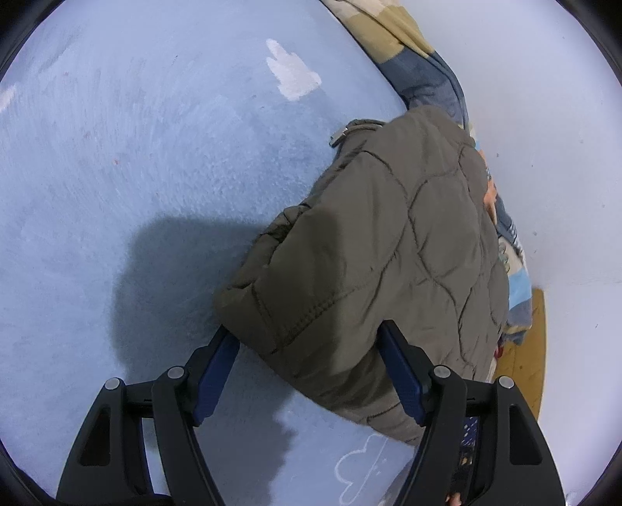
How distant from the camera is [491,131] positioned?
2.035 ft

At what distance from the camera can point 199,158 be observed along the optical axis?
0.116 meters

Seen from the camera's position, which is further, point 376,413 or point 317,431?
point 317,431

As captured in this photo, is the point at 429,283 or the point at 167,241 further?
the point at 429,283

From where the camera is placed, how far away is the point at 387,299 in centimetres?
11.1

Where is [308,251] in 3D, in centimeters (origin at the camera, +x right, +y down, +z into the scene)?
(0.0, -0.4, 9.6)

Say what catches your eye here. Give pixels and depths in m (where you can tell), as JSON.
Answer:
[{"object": "wooden floor strip", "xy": [533, 343]}, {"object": "olive-green quilted jacket", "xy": [388, 241], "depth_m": 0.112}, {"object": "patchwork blanket", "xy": [420, 62]}, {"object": "light blue sheet", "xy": [155, 155], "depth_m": 0.098}, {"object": "white wall", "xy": [563, 155]}]

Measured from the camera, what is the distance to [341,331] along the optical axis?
0.094 m

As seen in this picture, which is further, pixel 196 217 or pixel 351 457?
pixel 351 457

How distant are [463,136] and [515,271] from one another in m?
0.708

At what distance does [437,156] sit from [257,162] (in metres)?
0.125

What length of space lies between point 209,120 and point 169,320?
0.118 metres

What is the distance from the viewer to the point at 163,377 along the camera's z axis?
63 millimetres

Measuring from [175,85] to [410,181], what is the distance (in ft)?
0.520

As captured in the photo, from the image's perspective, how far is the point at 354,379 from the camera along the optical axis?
0.104 metres

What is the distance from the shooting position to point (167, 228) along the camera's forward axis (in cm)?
10.4

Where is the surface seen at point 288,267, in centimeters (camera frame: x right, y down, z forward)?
(-0.9, 0.3, 9.4)

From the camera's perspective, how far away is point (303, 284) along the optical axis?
0.308 feet
